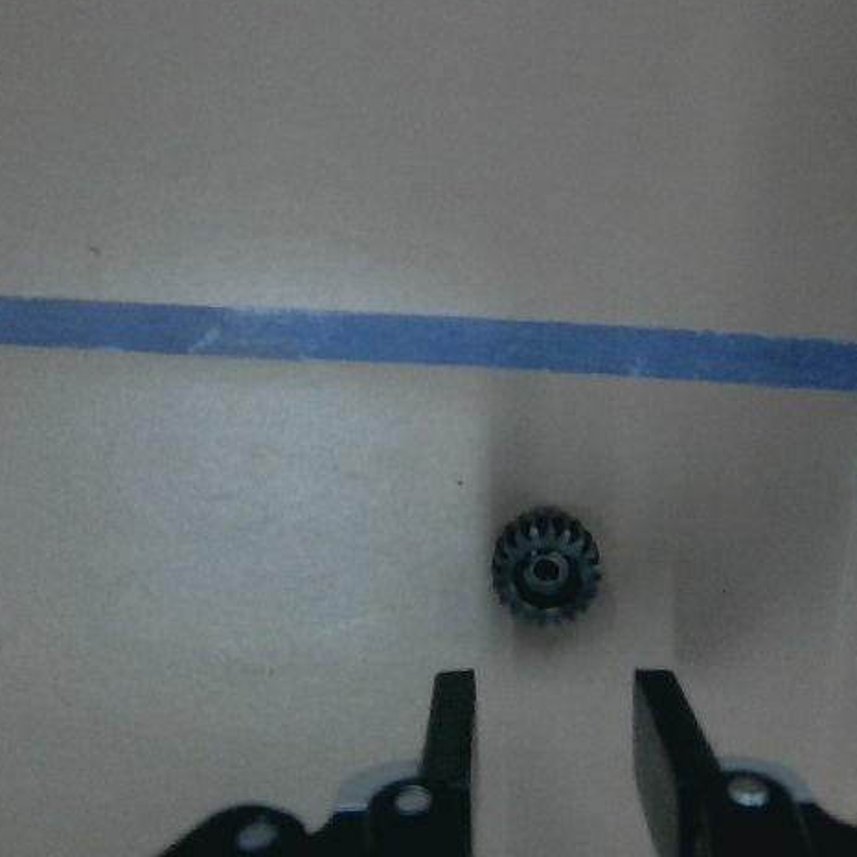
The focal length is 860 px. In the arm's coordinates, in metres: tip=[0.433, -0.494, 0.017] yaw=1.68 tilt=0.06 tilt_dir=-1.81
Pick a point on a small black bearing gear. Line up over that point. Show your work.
Small black bearing gear: pixel (543, 563)
Spot straight below the gripper: (552, 672)
Offset right in the picture ≈ -0.002 m
Offset up in the picture ≈ 0.025 m
Picture right, in the arm's axes = (cos(yaw), sin(yaw)) = (cos(1.68), sin(1.68)) = (-0.109, 0.994)
Picture up, in the arm's axes = (-sin(yaw), cos(yaw)) = (-0.994, -0.109)
Move = offset right × picture right + offset up × picture up = -0.002 × (-0.109, 0.994) + 0.025 × (-0.994, -0.109) = (-0.025, -0.005) m
Target = tip + move = (0.433, -0.494) + (-0.025, -0.005) = (0.408, -0.499) m
Distance to move = √((-0.025)² + (-0.005)²) = 0.025 m
Lined up before the move (within 0.02 m)? 0.025 ≥ 0.02, so no
